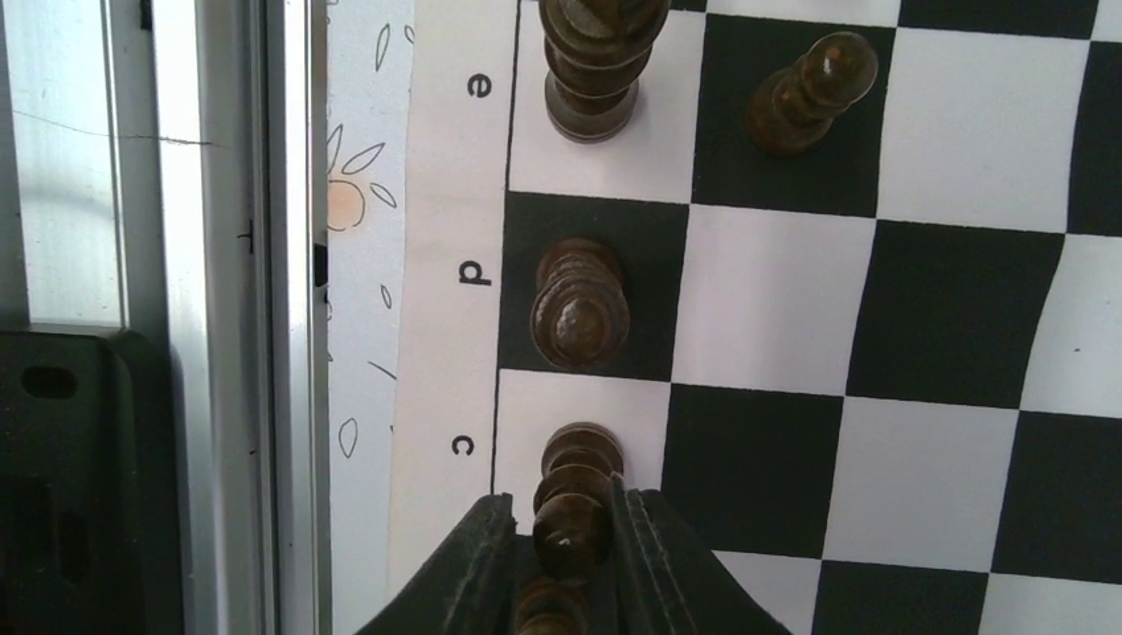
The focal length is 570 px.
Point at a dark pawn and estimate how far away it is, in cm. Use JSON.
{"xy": [811, 91], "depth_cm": 8.9}
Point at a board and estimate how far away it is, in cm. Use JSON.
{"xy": [855, 393], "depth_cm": 11.9}
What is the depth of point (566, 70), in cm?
8.0
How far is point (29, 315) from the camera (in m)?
0.12
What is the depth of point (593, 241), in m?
0.11
